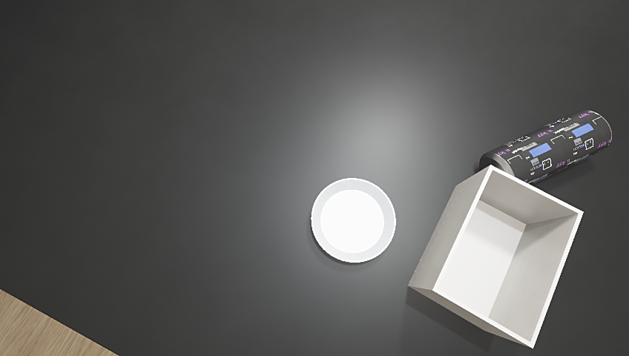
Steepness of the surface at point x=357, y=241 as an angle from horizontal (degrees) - 0 deg
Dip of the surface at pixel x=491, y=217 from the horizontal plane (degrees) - 0 deg
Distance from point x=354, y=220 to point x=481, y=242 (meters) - 0.145 meters
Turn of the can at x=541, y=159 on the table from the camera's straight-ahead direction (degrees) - 67 deg
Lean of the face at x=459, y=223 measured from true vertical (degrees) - 1 deg
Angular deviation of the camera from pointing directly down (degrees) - 16 deg
